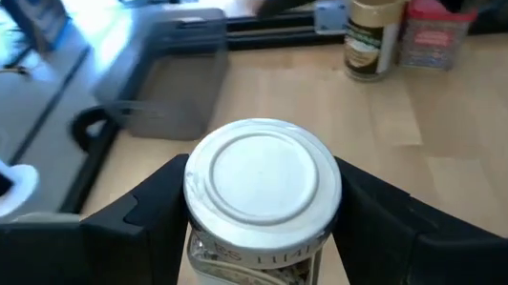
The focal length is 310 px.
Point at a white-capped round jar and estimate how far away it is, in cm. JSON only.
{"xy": [264, 183], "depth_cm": 8.6}
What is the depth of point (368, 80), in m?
0.406
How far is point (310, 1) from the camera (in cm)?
17.0
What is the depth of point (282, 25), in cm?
51.4
